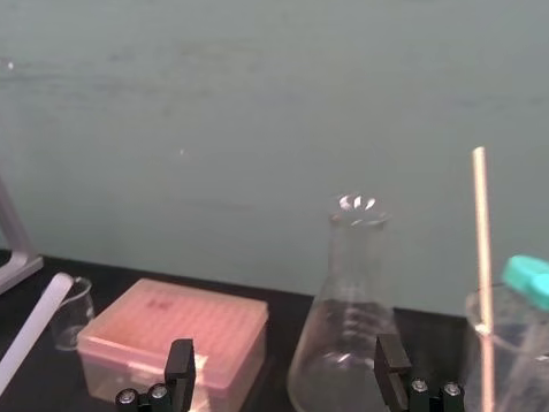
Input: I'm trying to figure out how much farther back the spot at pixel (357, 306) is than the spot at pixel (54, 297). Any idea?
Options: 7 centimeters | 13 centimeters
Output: 13 centimeters
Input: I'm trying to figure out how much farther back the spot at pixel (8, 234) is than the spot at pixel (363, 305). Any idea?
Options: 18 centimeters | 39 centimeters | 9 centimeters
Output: 18 centimeters
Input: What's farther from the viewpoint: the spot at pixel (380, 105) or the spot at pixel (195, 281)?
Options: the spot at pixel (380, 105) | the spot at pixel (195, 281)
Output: the spot at pixel (380, 105)
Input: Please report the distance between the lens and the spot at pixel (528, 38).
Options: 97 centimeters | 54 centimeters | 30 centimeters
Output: 54 centimeters
